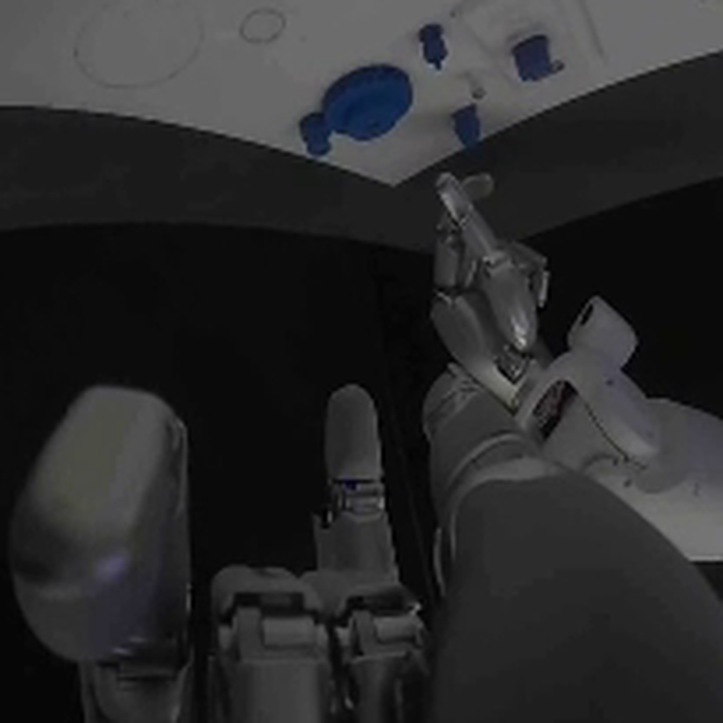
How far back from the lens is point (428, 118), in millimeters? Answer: 382
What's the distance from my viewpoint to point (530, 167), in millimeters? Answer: 525
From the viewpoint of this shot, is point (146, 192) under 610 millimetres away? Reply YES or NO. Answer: YES
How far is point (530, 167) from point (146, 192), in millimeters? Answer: 399
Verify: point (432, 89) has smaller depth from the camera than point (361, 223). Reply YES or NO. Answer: YES
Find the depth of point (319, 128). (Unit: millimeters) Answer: 336
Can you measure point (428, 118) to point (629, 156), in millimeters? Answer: 307
